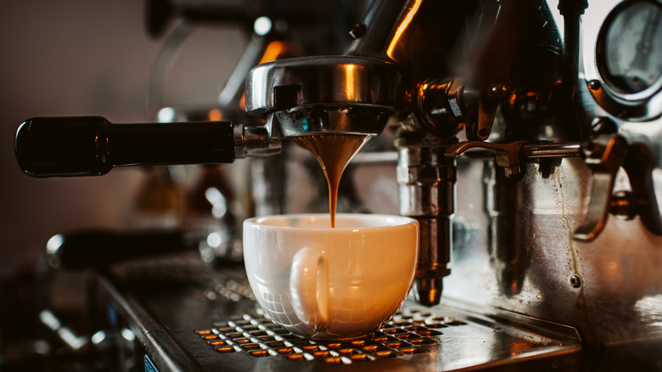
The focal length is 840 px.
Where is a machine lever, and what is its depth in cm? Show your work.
Location: (603, 181)
Opposite edges: (589, 240), (610, 135)
Size in the image = sqrt((610 - 589)**2 + (240 - 135)**2) = 107 px
Physical size ~ 5.1 cm
Depth = focal length * physical size / size in the image = 840 * 5.1 / 107 = 40.0 cm
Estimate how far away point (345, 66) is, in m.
0.40
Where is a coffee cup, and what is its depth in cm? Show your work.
Location: (330, 271)
Opposite edges: (247, 271), (415, 271)
Size in the image = 415 - 247 = 168 px
Physical size ~ 8.2 cm
Depth = focal length * physical size / size in the image = 840 * 8.2 / 168 = 41.0 cm
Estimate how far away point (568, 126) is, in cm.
44.1
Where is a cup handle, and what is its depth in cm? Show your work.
Location: (310, 288)
Opposite edges: (306, 248), (315, 329)
Size in the image = sqrt((315 - 306)**2 + (329 - 248)**2) = 81 px
Physical size ~ 3.9 cm
Depth = focal length * physical size / size in the image = 840 * 3.9 / 81 = 40.4 cm
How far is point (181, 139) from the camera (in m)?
0.43
